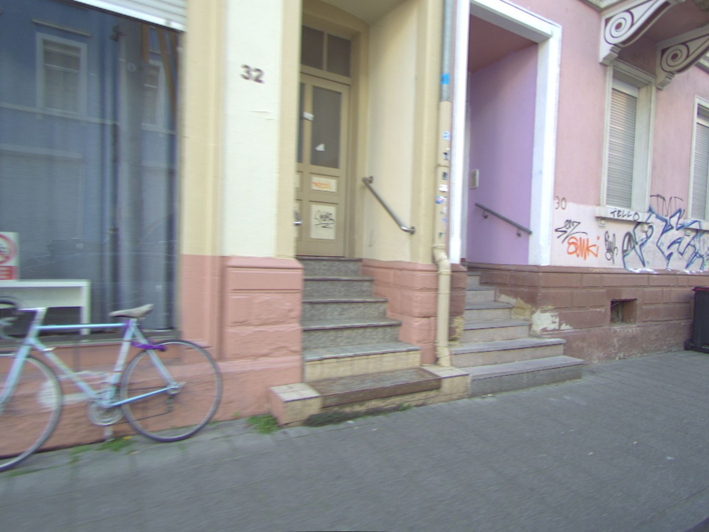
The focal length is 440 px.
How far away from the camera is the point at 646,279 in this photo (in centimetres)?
681

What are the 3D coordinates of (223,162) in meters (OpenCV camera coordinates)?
(-1.01, -0.77, 3.33)

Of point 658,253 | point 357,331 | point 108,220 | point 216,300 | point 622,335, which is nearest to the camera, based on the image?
point 216,300

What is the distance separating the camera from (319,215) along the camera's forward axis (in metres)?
5.19

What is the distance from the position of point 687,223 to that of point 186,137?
26.4ft

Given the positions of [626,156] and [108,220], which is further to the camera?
[626,156]

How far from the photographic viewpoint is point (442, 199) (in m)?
4.47

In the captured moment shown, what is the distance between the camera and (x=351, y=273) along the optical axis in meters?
5.14

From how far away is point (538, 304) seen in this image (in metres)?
5.43

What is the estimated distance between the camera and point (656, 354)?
6.48 meters

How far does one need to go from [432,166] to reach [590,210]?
2896 millimetres

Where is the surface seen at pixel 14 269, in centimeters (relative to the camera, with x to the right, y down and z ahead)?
(-256, 3, 320)

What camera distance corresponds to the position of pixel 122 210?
11.7 ft

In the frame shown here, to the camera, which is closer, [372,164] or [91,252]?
[91,252]

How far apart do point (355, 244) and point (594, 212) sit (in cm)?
335

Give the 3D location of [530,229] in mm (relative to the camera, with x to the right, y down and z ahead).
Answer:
(2185, -430, 5512)

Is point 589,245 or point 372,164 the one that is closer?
point 372,164

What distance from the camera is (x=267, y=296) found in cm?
349

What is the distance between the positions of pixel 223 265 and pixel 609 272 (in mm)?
5393

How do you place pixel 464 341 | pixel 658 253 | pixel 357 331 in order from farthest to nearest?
pixel 658 253
pixel 464 341
pixel 357 331

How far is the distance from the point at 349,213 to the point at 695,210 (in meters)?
6.91

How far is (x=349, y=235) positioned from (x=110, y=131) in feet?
8.80

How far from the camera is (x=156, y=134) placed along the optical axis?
3.71m
